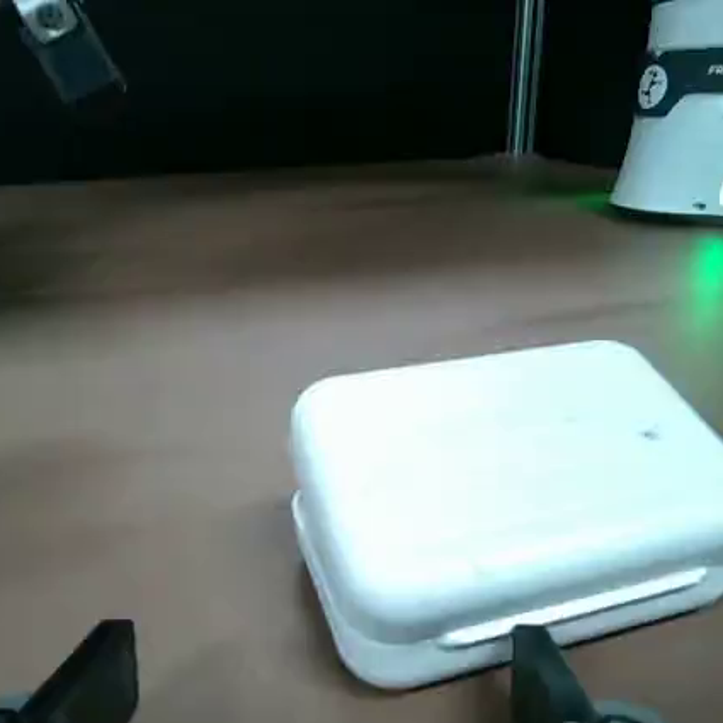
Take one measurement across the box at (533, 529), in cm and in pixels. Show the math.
Actual span ≈ 7.8 cm
Endpoints: (485, 356), (565, 642)
Apparent span = √((565 - 485)² + (642 - 356)²) = 297 px
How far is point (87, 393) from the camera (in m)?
0.312
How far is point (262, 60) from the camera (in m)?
1.103
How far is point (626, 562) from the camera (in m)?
0.146
